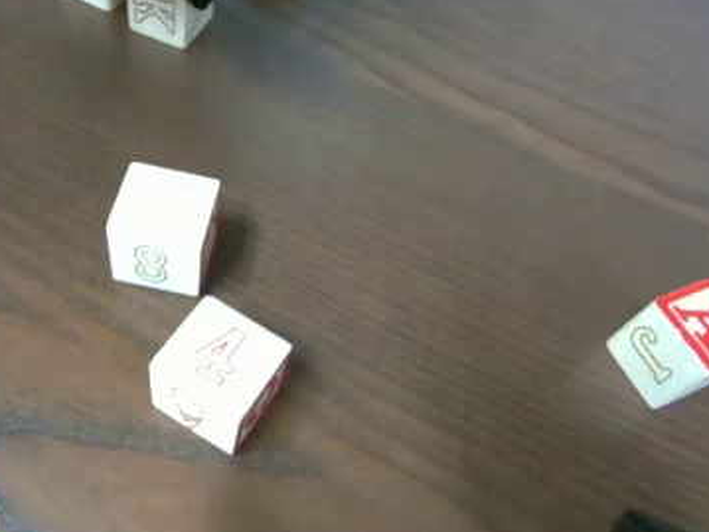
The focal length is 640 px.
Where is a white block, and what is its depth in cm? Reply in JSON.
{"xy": [218, 368], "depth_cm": 17.5}
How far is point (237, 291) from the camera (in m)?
0.226
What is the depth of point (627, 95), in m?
0.316
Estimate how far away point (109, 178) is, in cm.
24.3
